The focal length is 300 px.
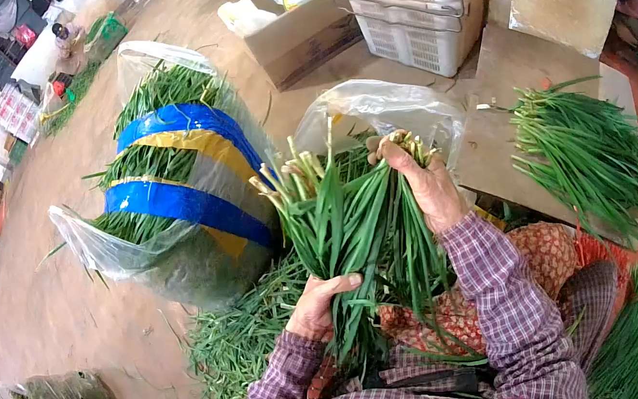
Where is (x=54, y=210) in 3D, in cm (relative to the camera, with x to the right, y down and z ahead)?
(-50.5, 3.1, 39.8)

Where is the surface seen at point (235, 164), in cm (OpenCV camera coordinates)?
(-16.6, -6.9, 57.7)

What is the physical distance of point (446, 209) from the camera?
0.282 m

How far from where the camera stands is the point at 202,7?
2032 mm

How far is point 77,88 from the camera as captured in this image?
2418mm

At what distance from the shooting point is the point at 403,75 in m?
0.997

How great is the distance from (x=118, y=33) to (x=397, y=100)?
3.691m

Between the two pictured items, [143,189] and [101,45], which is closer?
[143,189]

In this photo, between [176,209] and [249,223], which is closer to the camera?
[176,209]

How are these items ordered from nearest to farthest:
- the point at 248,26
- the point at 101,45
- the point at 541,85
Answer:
the point at 541,85
the point at 248,26
the point at 101,45

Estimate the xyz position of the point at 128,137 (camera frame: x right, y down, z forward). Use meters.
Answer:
(-0.438, -0.136, 0.571)

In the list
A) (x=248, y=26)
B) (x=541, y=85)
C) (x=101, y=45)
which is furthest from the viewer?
(x=101, y=45)

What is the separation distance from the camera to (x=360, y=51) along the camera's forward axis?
1188 millimetres

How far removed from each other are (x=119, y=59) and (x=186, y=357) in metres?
0.964

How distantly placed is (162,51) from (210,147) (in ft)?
0.854

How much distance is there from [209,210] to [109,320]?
3.581 ft

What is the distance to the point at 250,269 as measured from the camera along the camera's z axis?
2.355ft

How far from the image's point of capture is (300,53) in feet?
3.655

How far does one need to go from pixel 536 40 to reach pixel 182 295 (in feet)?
3.383

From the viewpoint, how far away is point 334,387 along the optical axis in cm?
41.8

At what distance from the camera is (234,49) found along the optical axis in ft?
4.970

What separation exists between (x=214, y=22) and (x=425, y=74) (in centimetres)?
162.8
